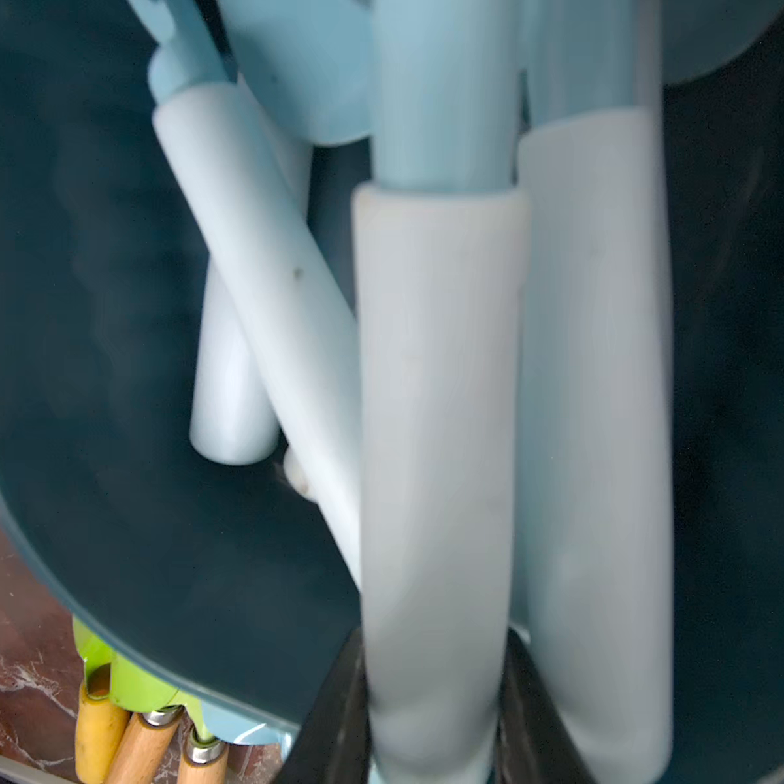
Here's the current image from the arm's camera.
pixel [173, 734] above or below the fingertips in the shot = below
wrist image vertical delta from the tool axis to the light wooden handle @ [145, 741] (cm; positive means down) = +15.8
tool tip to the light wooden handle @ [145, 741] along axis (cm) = 6.2
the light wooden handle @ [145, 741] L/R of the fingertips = left
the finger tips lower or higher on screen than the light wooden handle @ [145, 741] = higher
